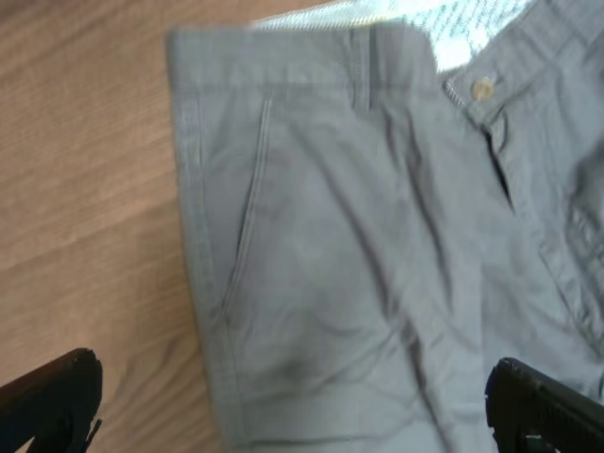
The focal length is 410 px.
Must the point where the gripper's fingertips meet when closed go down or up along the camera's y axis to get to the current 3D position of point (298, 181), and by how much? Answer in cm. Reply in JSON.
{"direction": "up", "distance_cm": 6.5}

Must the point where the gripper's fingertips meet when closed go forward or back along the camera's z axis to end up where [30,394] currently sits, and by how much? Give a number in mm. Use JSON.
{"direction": "back", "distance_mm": 25}

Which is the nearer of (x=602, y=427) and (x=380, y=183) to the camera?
(x=602, y=427)

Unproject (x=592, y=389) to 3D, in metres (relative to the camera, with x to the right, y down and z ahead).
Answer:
(0.208, 0.117, 0.292)

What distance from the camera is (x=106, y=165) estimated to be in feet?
0.925

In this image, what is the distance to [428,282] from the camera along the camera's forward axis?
28.9cm

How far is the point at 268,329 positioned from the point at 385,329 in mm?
82

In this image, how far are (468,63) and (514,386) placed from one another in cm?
26.5

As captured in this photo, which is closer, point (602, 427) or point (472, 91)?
point (602, 427)

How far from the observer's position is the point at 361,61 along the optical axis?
0.947ft

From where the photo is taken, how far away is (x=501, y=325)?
0.952 ft

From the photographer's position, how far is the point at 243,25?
0.286m

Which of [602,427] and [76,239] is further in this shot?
[76,239]

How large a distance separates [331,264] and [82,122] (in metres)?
0.200

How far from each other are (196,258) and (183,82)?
0.123 m

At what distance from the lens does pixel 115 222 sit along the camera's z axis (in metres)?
0.282

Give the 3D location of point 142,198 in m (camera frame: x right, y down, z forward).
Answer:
(-0.111, -0.020, 0.282)

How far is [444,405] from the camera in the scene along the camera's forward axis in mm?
288

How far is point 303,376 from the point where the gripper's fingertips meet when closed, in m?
0.203

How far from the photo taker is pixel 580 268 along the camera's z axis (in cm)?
29.2

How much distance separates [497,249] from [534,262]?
0.092ft

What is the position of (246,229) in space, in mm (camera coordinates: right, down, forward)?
(-39, 2, 285)

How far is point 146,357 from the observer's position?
0.923 feet

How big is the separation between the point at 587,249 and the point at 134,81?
13.50 inches

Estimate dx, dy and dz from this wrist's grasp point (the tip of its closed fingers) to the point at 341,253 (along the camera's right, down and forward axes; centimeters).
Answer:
(3.0, -1.5, 19.2)
